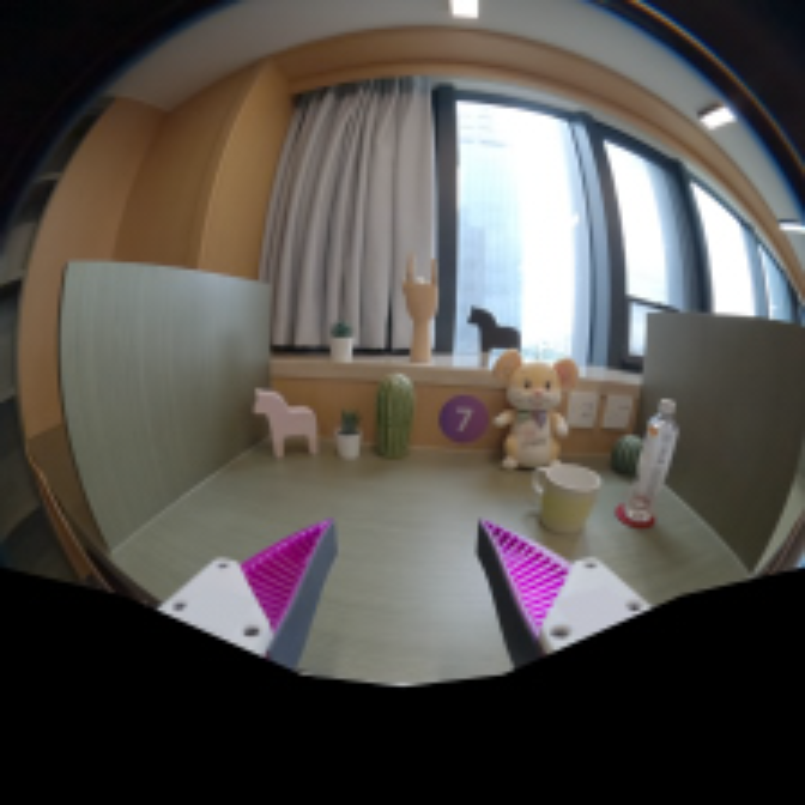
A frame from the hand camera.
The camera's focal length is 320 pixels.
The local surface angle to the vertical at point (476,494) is 90°.
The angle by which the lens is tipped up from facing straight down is 77°.
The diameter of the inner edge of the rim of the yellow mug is 8.5 cm.
